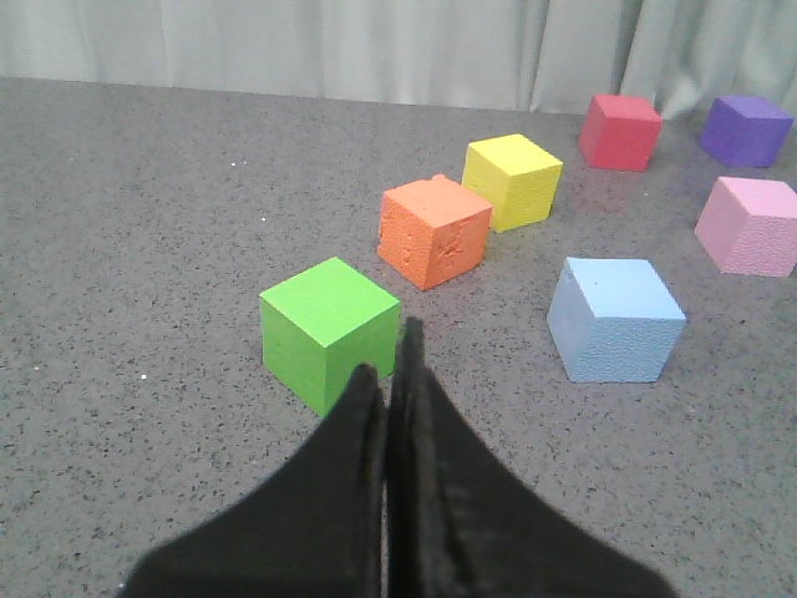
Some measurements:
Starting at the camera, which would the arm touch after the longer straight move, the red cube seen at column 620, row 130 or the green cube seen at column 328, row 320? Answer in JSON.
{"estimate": "the red cube"}
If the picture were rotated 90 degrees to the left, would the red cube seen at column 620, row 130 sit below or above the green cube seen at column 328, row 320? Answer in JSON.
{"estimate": "above"}
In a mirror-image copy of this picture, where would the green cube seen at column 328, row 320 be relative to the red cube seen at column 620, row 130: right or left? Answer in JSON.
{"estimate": "right"}
